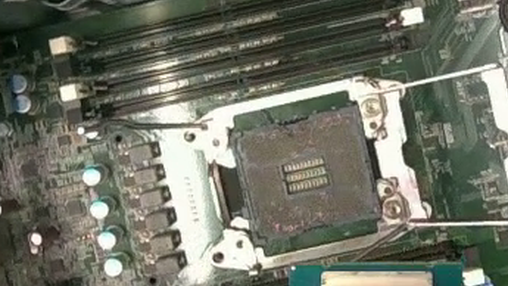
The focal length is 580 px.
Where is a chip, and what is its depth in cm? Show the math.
Position in the image: (305, 171)
Endpoints: (243, 187), (369, 160)
Apparent span = √((369 - 243)² + (187 - 160)²) = 129 px
Real span ≈ 5.8 cm
Distance from the camera = focal length · real span / apparent span = 580 · 5.8 / 129 = 26.1 cm
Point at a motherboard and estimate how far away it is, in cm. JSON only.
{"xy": [115, 179], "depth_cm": 26.5}
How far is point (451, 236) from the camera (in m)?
0.268
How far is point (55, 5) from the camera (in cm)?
24.0
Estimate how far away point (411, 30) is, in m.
0.261
